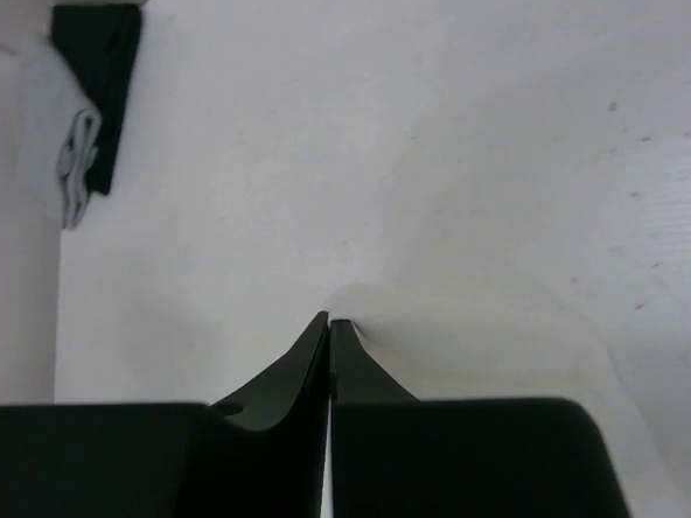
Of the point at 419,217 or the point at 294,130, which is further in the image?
the point at 294,130

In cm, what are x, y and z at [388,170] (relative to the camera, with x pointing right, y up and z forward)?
(2.5, 5.3, 27.5)

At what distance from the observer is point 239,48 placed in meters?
0.384

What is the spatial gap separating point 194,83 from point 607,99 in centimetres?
35.7

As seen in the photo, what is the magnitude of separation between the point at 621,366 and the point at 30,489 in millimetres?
210

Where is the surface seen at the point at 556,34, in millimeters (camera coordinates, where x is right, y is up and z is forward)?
(100, 107, 215)

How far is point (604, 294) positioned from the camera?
19.5cm

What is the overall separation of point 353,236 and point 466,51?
12.2 cm

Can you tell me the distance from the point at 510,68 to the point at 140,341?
416 mm

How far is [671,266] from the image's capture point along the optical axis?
180mm

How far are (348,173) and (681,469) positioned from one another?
0.222 metres

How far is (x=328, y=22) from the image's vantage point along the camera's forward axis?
31.7 cm

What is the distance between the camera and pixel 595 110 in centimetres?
20.2

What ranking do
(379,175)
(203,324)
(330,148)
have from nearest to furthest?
(379,175) < (330,148) < (203,324)

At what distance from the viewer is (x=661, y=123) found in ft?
0.608

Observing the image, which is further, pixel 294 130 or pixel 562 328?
pixel 294 130

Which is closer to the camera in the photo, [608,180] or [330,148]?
[608,180]

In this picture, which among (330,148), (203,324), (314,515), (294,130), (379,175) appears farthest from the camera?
(203,324)

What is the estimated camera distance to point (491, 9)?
238 millimetres

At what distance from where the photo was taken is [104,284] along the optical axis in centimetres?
53.3

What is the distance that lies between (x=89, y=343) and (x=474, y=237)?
50.5 centimetres

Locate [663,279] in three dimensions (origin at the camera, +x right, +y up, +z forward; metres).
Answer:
(0.127, -0.008, 0.181)

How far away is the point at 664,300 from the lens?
0.592ft
